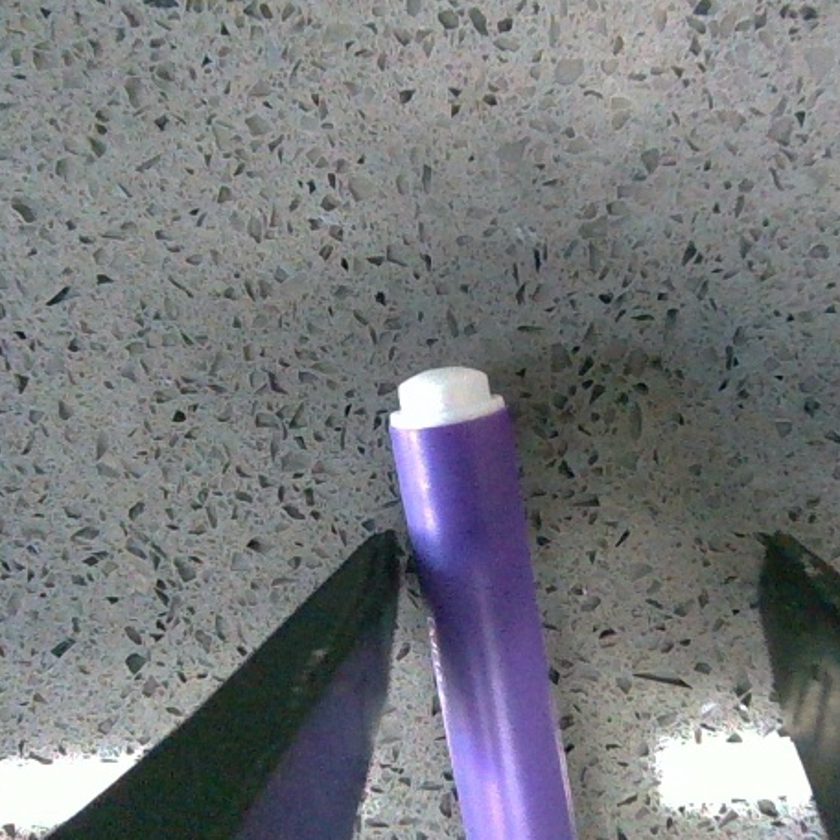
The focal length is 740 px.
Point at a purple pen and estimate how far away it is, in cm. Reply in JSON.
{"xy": [452, 426], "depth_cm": 8.9}
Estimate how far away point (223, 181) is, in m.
0.099
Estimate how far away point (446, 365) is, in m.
0.101
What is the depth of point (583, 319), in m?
0.099
